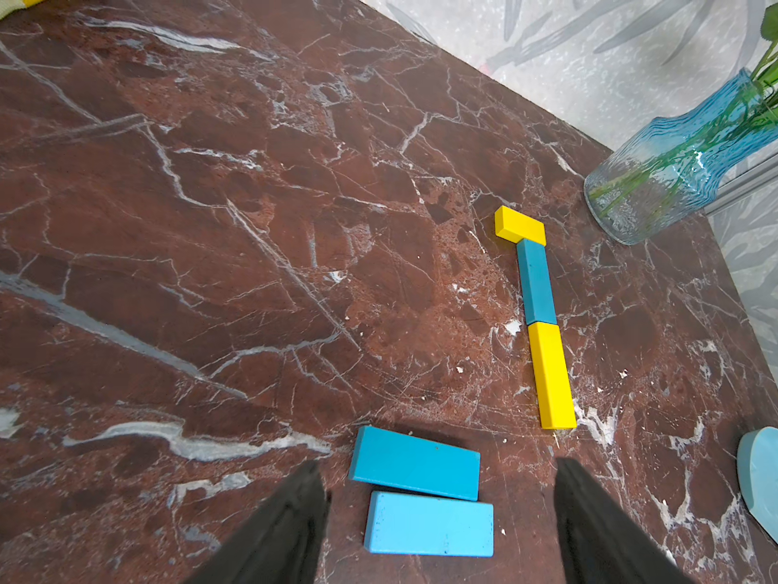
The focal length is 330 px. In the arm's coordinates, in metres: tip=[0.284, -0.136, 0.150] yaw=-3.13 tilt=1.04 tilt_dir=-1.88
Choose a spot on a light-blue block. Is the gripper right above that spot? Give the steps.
Light-blue block: at (399, 461)
Going straight down, the gripper lands at: (332, 477)
Offset right in the image ≈ 0.038 m
Offset up in the image ≈ 0.008 m
Image right, in the arm's axes = (cos(yaw), sin(yaw)) = (cos(-3.13), sin(-3.13)) = (-1.000, -0.012)
Image up, in the arm's axes = (-sin(yaw), cos(yaw)) = (0.012, -1.000)
Move = offset right · image right + offset up · image up = 0.038 · (-1.000, -0.012) + 0.008 · (0.012, -1.000) = (-0.038, -0.008) m
Target = tip + move = (0.284, -0.136) + (-0.038, -0.008) = (0.246, -0.144) m
Length of the move = √((-0.038)² + (-0.008)²) = 0.039 m
Lined up (within 0.02 m)? 0.039 ≥ 0.02, so no
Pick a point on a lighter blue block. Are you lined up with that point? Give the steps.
Lighter blue block: at (532, 256)
Going straight down, the gripper lands at: (332, 477)
Offset right in the image ≈ 0.181 m
Offset up in the image ≈ 0.195 m
Image right, in the arm's axes = (cos(yaw), sin(yaw)) = (cos(-3.13), sin(-3.13)) = (-1.000, -0.012)
Image up, in the arm's axes = (-sin(yaw), cos(yaw)) = (0.012, -1.000)
Move = offset right · image right + offset up · image up = 0.181 · (-1.000, -0.012) + 0.195 · (0.012, -1.000) = (-0.179, -0.197) m
Target = tip + move = (0.284, -0.136) + (-0.179, -0.197) = (0.105, -0.333) m
Length of the move = √((-0.179)² + (-0.197)²) = 0.266 m
Lined up (within 0.02 m)? 0.266 ≥ 0.02, so no
